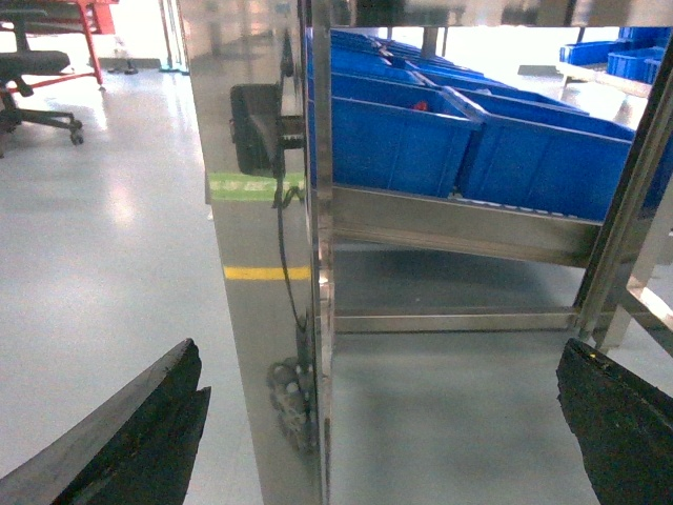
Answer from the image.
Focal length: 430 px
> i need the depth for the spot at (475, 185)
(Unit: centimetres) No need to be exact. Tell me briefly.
Estimated at 87 cm.
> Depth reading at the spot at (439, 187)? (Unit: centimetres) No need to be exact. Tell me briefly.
Roughly 86 cm.
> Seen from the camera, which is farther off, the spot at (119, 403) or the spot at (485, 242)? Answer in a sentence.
I think the spot at (485, 242).
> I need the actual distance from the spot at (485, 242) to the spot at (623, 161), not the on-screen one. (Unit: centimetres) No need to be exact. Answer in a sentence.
My estimate is 33 cm.
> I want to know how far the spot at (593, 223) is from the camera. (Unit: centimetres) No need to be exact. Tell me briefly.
About 85 cm from the camera.
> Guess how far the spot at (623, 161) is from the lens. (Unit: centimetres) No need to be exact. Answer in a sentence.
I'd say 86 cm.
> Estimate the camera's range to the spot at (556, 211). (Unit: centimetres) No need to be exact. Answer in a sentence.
The camera is 92 cm from the spot at (556, 211).
